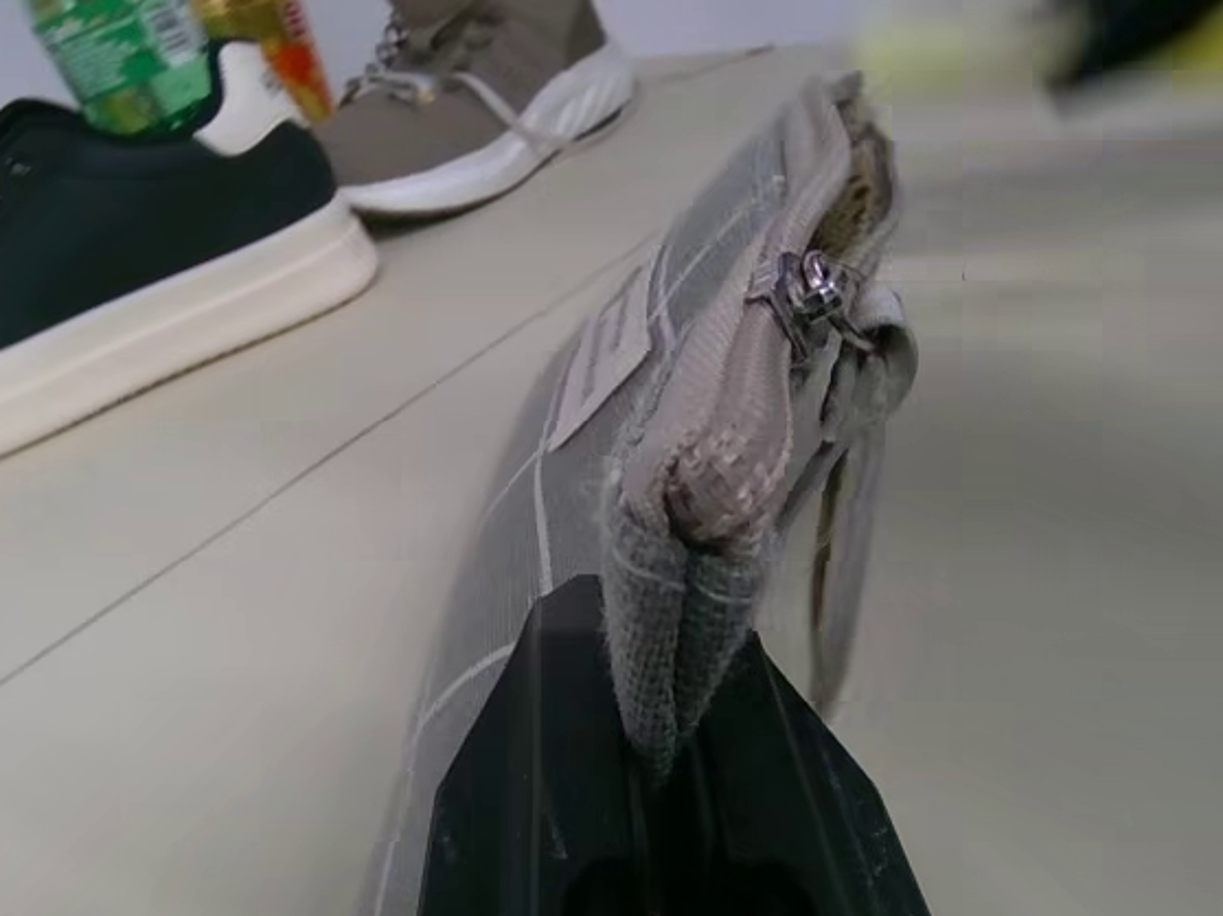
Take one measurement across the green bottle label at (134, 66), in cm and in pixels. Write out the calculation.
Real span ≈ 5.4 cm
Endpoints: (60, 66), (207, 66)
Apparent span = 207 − 60 = 147 px
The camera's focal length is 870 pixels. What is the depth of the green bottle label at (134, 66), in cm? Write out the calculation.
Distance = focal length × real span / apparent span = 870 × 5.4 / 147 = 32.0 cm
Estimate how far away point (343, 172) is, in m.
0.42
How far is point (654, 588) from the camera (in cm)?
6.3
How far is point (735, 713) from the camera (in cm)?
6.5
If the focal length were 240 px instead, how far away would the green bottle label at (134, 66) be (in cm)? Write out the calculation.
Distance = focal length × real span / apparent span = 240 × 5.4 / 147 = 8.8 cm
